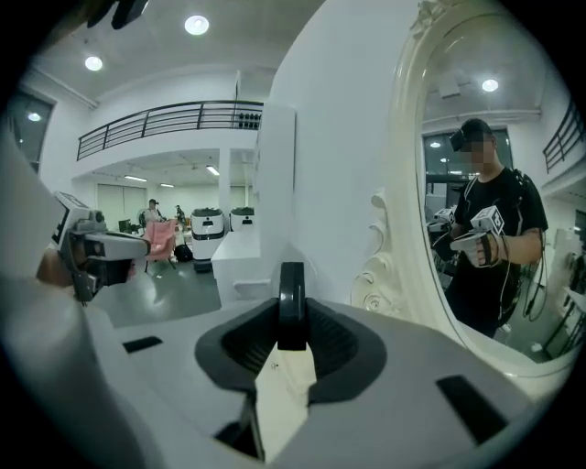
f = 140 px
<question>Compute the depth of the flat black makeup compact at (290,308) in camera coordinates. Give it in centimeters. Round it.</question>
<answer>10 cm.</answer>
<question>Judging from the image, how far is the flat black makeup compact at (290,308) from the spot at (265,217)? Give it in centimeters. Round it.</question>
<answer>88 cm.</answer>
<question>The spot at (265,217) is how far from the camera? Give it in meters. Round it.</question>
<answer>0.94 m.</answer>
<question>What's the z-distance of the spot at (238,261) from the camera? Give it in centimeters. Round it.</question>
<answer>95 cm.</answer>
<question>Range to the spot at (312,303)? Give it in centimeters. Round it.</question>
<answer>9 cm.</answer>
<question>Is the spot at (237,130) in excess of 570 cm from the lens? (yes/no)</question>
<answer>No.</answer>
